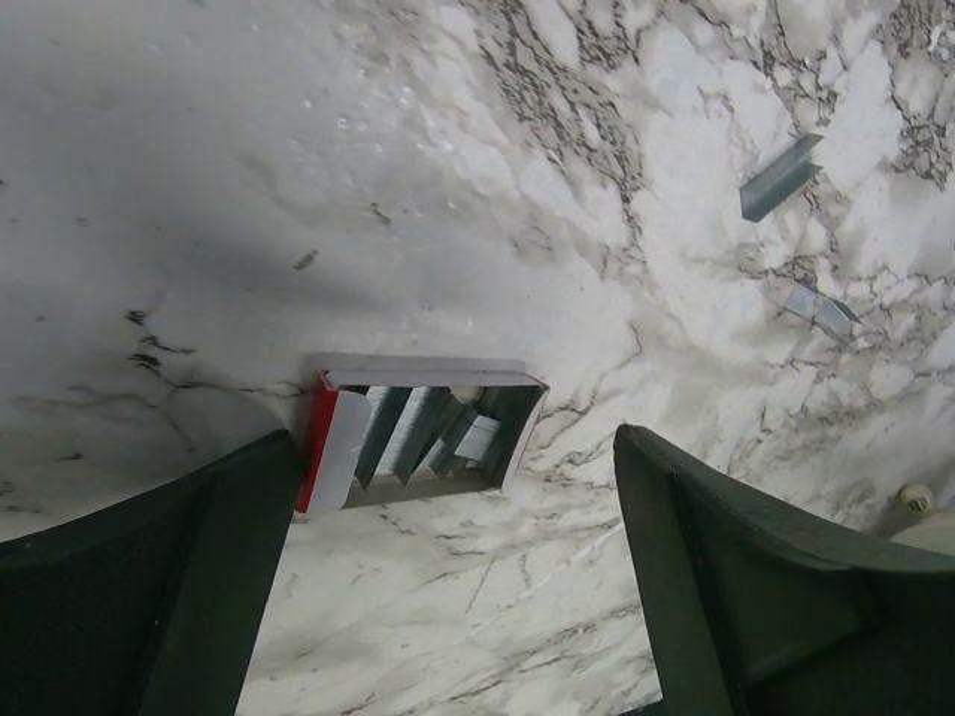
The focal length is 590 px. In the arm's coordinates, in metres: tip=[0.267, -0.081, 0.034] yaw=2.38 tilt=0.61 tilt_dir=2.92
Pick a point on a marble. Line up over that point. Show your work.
Marble: at (249, 187)
Going straight down, the gripper lands at: (417, 396)
Gap right in the picture ≈ -0.032 m
Gap up in the picture ≈ 0.063 m
Picture right, in the arm's axes = (cos(yaw), sin(yaw)) = (cos(2.38), sin(2.38)) = (-0.724, 0.690)
Picture up, in the arm's axes = (-sin(yaw), cos(yaw)) = (-0.690, -0.724)
Move = gap right * picture right + gap up * picture up = -0.032 * (-0.724, 0.690) + 0.063 * (-0.690, -0.724) = (-0.020, -0.068) m
Target = tip + move = (0.267, -0.081) + (-0.020, -0.068) = (0.247, -0.149) m
Length of the move = sqrt((-0.020)^2 + (-0.068)^2) = 0.071 m
Lined up before moving (within 0.02 m)? 0.071 >= 0.02, so no
